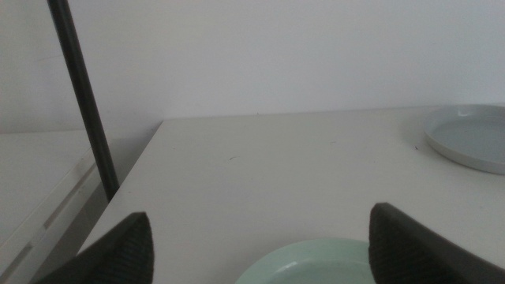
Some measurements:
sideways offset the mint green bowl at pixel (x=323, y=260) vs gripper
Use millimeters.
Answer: Right by 59 millimeters
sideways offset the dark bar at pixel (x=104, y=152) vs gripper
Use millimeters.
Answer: Left by 183 millimeters
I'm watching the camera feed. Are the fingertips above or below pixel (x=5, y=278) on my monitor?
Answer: Above
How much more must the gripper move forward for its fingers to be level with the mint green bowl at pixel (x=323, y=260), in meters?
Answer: 0.156 meters
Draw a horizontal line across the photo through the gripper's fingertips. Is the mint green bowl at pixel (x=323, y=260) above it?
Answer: No
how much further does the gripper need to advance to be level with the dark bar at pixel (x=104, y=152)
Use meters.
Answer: 0.303 meters
